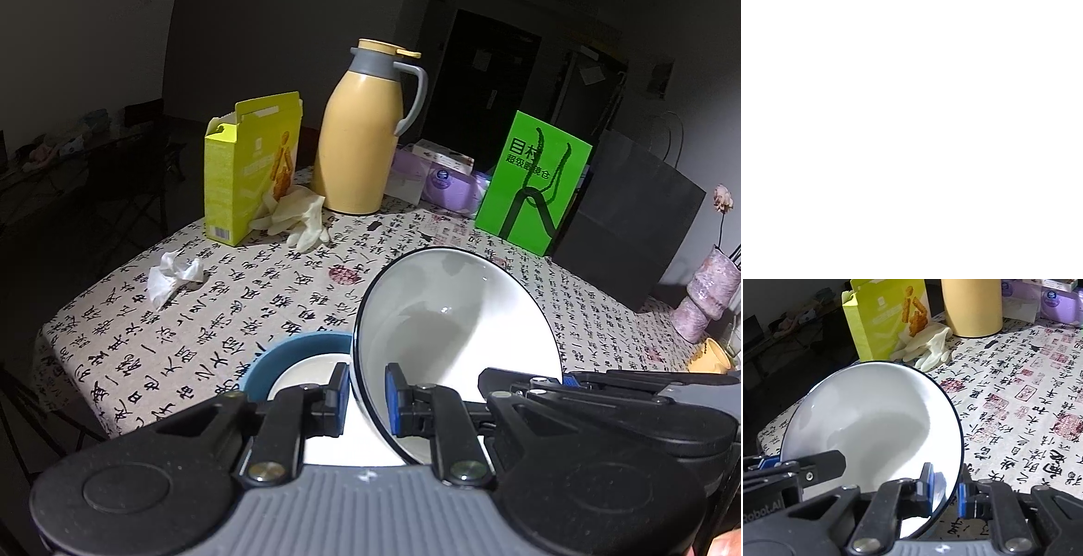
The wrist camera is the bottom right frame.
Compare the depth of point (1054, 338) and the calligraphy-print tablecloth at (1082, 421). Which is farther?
Of point (1054, 338) and the calligraphy-print tablecloth at (1082, 421), the one farther from the camera is point (1054, 338).

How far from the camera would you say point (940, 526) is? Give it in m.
The range from the camera to point (940, 526) is 0.271 m.

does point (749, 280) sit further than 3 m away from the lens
no

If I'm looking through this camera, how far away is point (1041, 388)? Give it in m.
Measured from the camera, point (1041, 388) is 0.404 m away.

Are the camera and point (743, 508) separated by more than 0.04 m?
yes

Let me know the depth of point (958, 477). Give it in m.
The z-distance from the camera to point (958, 477) is 0.115 m.

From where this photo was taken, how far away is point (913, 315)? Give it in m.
The distance from the camera to point (913, 315) is 0.557 m.

